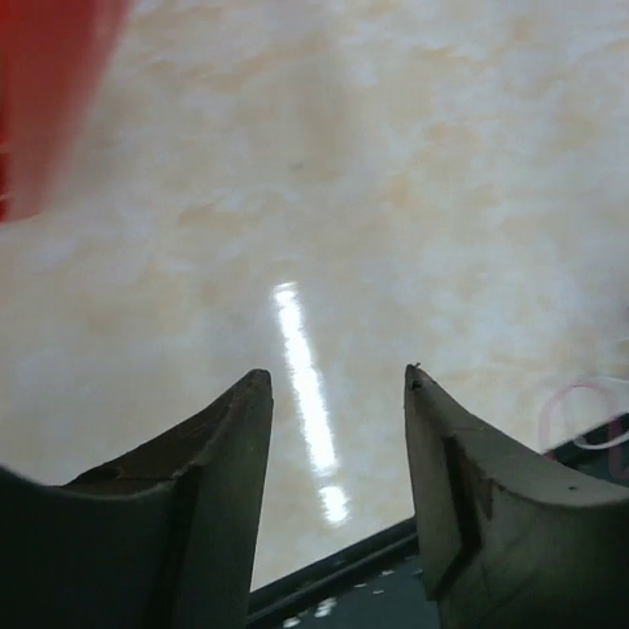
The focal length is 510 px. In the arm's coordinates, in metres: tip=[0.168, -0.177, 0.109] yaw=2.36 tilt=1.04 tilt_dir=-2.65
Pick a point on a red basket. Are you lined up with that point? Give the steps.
Red basket: pixel (4, 72)
Going straight down, the gripper lands at: (241, 375)
Offset right in the image ~ -0.080 m
Offset up in the image ~ 0.052 m
Image right, in the arm's axes = (cos(yaw), sin(yaw)) = (cos(2.36), sin(2.36)) = (-0.710, 0.704)
Image up, in the arm's axes = (-sin(yaw), cos(yaw)) = (-0.704, -0.710)
Move = offset right * image right + offset up * image up = -0.080 * (-0.710, 0.704) + 0.052 * (-0.704, -0.710) = (0.020, -0.093) m
New position = tip + move = (0.168, -0.177) + (0.020, -0.093) = (0.188, -0.270) m
Length of the move = sqrt(0.020**2 + (-0.093)**2) = 0.095 m
Lined up (within 0.02 m)? 0.095 >= 0.02, so no
